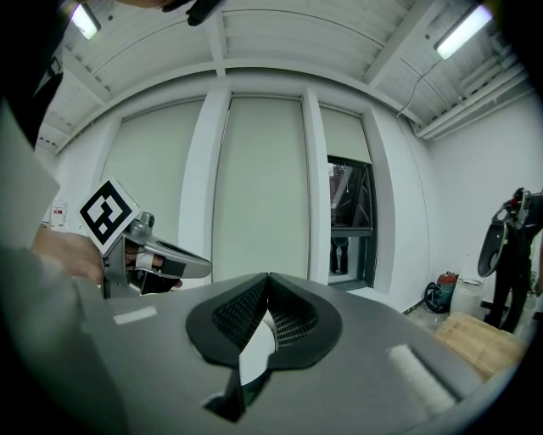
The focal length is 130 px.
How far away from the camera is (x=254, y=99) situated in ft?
3.78

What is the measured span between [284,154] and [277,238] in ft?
2.48

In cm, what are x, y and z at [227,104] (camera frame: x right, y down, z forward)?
(-44.9, -114.7, 107.2)

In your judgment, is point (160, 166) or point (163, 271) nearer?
point (163, 271)

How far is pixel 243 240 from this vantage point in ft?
3.29

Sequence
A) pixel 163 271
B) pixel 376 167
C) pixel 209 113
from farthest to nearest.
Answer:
pixel 376 167 > pixel 209 113 > pixel 163 271

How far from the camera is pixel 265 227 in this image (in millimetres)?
1030

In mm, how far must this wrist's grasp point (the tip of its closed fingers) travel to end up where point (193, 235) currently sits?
923

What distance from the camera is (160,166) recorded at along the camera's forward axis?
1003mm

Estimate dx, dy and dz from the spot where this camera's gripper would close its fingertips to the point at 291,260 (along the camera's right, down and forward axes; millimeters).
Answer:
(180, 332, 914)

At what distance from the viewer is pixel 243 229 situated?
101.2 centimetres

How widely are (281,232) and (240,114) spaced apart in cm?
125.3

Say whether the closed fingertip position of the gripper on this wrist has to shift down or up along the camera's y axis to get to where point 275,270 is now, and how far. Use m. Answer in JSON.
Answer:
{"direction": "down", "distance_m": 0.410}

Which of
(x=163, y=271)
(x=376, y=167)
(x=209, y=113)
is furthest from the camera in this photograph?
(x=376, y=167)

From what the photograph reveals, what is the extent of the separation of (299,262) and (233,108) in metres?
1.68

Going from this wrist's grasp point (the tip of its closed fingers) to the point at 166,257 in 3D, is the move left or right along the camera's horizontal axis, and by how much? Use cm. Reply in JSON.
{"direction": "left", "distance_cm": 13.0}

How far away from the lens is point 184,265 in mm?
153

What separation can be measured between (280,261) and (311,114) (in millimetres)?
1345

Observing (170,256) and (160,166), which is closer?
(170,256)

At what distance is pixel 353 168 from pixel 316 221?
1004 mm

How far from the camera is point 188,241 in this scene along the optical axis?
0.83 m

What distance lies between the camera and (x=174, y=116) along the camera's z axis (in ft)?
3.46

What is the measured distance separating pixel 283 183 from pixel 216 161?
0.61 meters

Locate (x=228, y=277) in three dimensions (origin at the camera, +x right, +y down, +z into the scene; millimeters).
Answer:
(-341, 517, 957)

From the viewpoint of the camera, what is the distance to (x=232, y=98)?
113.2cm

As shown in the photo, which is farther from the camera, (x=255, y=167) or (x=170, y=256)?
(x=255, y=167)

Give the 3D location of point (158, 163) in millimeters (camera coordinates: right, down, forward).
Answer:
(-1137, -511, 1002)
